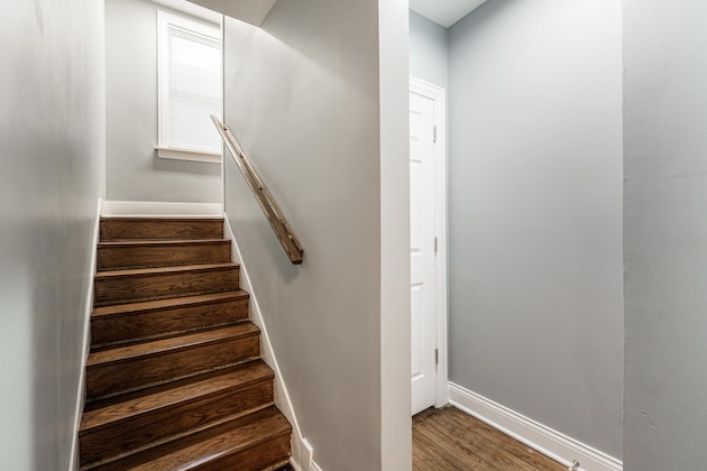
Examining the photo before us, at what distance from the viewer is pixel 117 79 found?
3033mm

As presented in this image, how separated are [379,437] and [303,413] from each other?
2.13ft

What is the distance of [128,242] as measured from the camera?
86.5 inches

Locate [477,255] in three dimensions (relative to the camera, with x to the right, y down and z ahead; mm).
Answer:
(837, 133, 2087)

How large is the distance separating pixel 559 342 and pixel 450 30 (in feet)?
7.10

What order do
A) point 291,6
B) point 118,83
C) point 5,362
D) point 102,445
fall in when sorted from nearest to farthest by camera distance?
point 5,362 < point 102,445 < point 291,6 < point 118,83

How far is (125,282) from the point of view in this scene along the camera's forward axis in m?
2.00

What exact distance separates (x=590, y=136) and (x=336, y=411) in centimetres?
181

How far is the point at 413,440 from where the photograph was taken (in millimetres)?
1812

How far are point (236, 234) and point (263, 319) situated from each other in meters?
0.85

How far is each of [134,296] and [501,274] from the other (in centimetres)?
237

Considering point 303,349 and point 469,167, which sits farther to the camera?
point 469,167

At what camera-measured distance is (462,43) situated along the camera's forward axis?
2.14m

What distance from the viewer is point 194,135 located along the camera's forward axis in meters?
3.42

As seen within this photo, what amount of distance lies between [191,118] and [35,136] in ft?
10.0

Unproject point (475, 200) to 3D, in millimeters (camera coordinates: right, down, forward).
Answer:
(828, -240, 2098)

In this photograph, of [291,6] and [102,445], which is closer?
[102,445]

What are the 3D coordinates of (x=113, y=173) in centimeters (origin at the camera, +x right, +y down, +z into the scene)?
(-238, -62, 306)

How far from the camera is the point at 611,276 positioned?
1499 mm

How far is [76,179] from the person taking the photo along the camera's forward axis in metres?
1.32

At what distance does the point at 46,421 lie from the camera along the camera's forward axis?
0.81 metres

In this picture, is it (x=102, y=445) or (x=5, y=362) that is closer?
(x=5, y=362)

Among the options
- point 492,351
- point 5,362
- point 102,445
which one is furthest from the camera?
point 492,351
